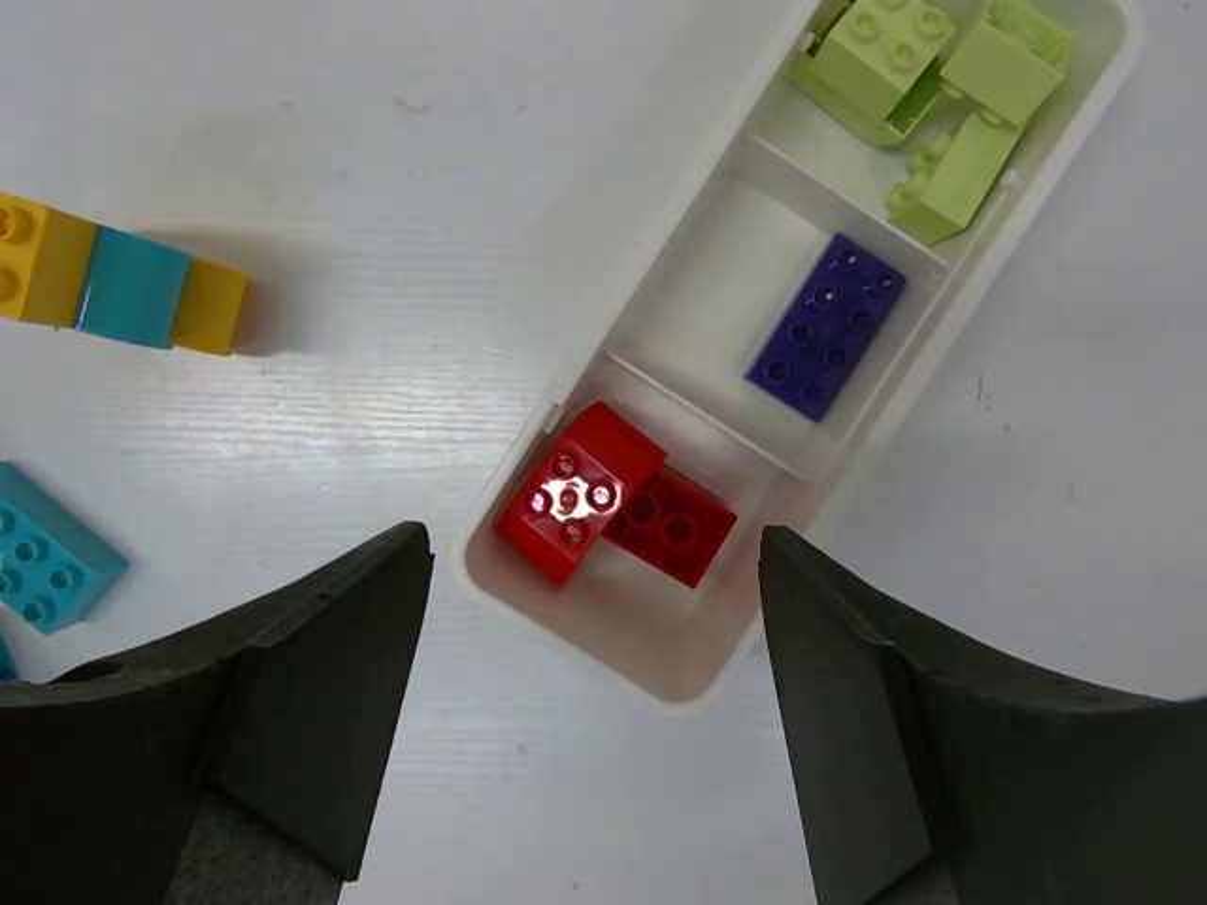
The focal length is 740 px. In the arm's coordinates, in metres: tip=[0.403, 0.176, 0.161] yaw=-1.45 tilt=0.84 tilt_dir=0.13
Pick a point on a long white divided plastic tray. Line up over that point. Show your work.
Long white divided plastic tray: at (781, 180)
Where the gripper would land: (610, 495)
Gap right in the image ≈ 0.061 m
Gap up in the image ≈ 0.110 m
Image right, in the arm's axes = (cos(yaw), sin(yaw)) = (cos(-1.45), sin(-1.45)) = (0.121, -0.993)
Image up, in the arm's axes = (-sin(yaw), cos(yaw)) = (0.993, 0.121)
Move = gap right · image right + gap up · image up = 0.061 · (0.121, -0.993) + 0.110 · (0.993, 0.121) = (0.117, -0.047) m
Goal = tip + move = (0.403, 0.176) + (0.117, -0.047) = (0.520, 0.129) m
Length of the move = √(0.117² + (-0.047)²) = 0.126 m
Lined up before the move (within 0.02 m)? 0.126 ≥ 0.02, so no
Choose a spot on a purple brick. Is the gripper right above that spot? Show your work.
Purple brick: at (843, 302)
Where the gripper would land: (610, 495)
Gap right in the image ≈ 0.086 m
Gap up in the image ≈ 0.069 m
Image right, in the arm's axes = (cos(yaw), sin(yaw)) = (cos(-1.45), sin(-1.45)) = (0.121, -0.993)
Image up, in the arm's axes = (-sin(yaw), cos(yaw)) = (0.993, 0.121)
Move = gap right · image right + gap up · image up = 0.086 · (0.121, -0.993) + 0.069 · (0.993, 0.121) = (0.079, -0.077) m
Goal = tip + move = (0.403, 0.176) + (0.079, -0.077) = (0.482, 0.099) m
Length of the move = √(0.079² + (-0.077)²) = 0.110 m
Lined up (within 0.02 m)? 0.110 ≥ 0.02, so no
